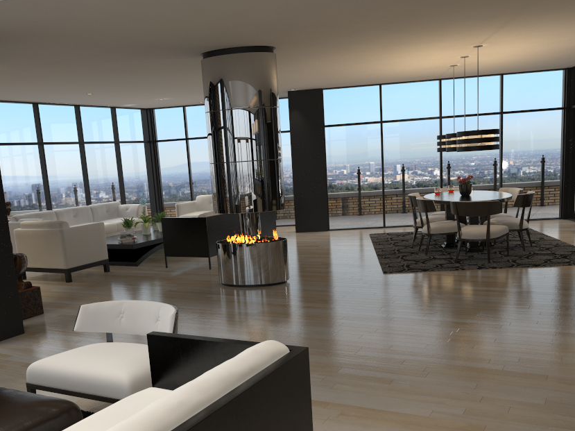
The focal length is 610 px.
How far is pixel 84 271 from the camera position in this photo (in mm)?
9223

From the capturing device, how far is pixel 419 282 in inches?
275

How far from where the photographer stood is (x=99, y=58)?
23.3 feet

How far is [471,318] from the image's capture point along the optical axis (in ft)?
17.7

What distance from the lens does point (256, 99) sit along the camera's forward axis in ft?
23.2

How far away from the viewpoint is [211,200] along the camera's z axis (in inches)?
486

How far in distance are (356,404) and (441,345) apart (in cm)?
131

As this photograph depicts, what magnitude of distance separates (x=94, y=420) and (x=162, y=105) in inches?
445

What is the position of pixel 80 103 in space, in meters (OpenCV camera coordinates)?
(-3.86, -2.08, 11.53)

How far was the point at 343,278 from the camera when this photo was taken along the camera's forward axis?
295 inches

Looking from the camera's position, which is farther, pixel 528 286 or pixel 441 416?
pixel 528 286

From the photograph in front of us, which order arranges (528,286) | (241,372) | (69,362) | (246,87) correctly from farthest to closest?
(246,87) > (528,286) > (69,362) > (241,372)

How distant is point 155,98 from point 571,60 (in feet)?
23.8

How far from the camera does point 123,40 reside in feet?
20.3

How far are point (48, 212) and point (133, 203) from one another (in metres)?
2.62

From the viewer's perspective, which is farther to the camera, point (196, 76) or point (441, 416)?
point (196, 76)

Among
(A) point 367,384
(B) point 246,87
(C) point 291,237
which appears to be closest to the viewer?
(A) point 367,384

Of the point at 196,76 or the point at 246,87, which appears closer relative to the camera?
the point at 246,87

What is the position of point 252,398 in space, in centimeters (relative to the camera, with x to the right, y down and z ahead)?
(-12, 62, 204)

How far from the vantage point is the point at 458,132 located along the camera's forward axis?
828cm

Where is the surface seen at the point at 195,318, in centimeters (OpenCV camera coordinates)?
(-91, 102, 597)

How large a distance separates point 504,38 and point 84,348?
252 inches

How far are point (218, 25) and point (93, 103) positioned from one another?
21.7 ft
